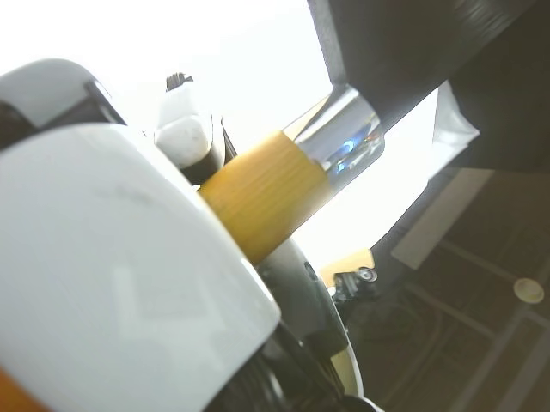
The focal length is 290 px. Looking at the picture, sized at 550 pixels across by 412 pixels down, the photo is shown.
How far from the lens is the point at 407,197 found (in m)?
0.68

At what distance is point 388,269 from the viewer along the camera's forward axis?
2139mm

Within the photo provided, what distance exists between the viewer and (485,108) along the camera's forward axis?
0.58 metres

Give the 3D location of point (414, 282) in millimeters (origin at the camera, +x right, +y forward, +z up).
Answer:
(964, 2125, -389)

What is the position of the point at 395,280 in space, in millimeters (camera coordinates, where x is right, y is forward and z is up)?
(823, 2137, -370)

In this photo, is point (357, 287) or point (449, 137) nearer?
point (357, 287)

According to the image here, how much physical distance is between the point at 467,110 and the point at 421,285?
1782 mm

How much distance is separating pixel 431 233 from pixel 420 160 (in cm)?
166.3

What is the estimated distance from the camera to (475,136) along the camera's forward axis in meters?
0.65

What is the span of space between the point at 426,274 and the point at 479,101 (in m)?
1.78

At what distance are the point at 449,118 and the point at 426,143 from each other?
0.07m

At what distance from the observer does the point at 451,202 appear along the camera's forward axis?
6.832ft

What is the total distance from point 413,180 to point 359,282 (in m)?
0.45

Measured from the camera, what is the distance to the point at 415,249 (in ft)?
6.85

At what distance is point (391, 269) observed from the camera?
84.18 inches

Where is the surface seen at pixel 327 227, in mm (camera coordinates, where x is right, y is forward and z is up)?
(78, 536, 8)

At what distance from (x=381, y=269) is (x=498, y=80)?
1.74 meters

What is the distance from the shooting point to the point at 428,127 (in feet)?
1.85

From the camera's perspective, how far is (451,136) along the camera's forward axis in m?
0.61
